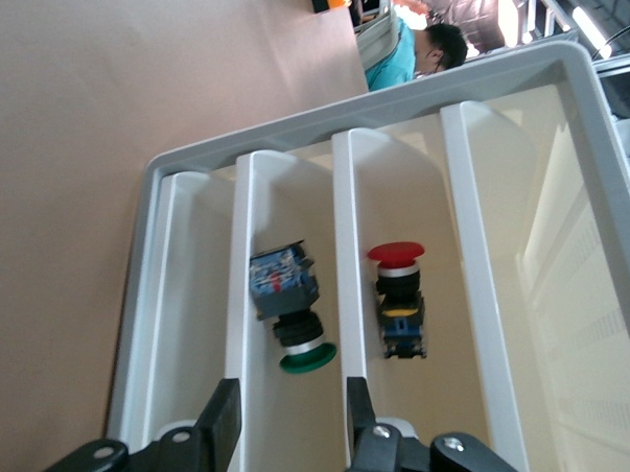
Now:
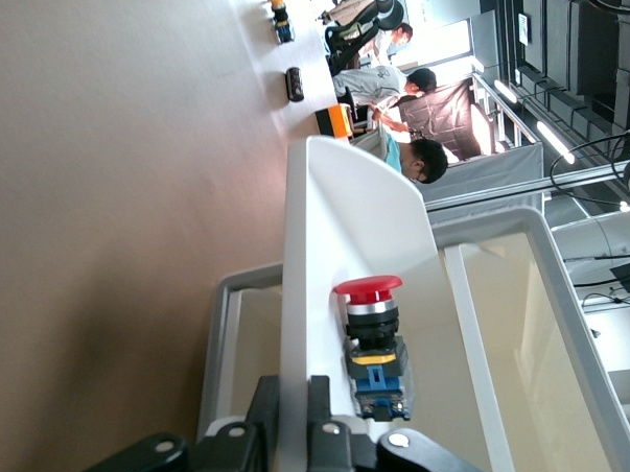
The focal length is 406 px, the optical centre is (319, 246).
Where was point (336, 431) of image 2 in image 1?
on the gripper
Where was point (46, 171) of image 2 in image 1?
out of view
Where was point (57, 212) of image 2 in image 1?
out of view
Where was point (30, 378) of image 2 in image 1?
out of view
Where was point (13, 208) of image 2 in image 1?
out of view
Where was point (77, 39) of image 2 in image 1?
out of view
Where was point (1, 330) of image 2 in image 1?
out of view
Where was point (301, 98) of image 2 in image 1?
out of view
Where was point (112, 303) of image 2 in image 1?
out of view
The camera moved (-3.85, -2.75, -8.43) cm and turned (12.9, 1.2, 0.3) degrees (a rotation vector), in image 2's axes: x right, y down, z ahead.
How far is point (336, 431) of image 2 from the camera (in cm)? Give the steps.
In image 1: it moves with the camera, so can't triangulate
Estimated depth ≈ 11.6 cm
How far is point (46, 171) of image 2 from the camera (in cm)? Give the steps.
In image 1: out of view, so can't triangulate
Estimated depth ≈ 23.6 cm
